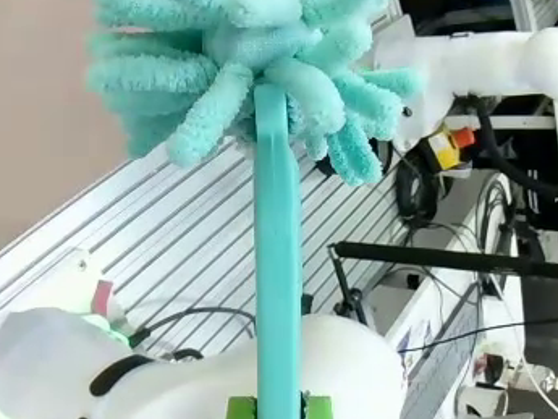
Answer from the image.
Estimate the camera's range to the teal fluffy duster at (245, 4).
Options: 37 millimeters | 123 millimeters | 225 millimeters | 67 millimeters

123 millimeters

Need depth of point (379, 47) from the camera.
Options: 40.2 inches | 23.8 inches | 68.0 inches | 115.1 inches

40.2 inches

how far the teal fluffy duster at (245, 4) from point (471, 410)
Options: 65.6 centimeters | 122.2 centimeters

122.2 centimeters

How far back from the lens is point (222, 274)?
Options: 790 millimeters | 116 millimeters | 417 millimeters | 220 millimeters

790 millimeters

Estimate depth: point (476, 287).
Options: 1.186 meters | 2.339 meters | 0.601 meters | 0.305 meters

1.186 meters

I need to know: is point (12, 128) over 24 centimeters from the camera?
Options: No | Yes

Yes

